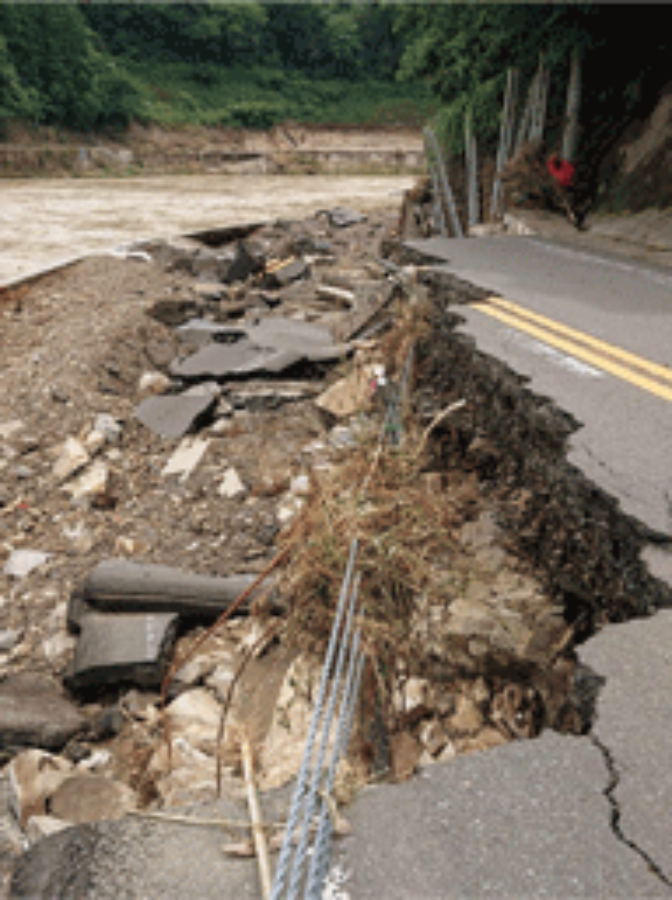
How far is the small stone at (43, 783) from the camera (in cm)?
325.0
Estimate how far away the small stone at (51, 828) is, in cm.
302.1
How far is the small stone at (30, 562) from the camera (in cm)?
510.5
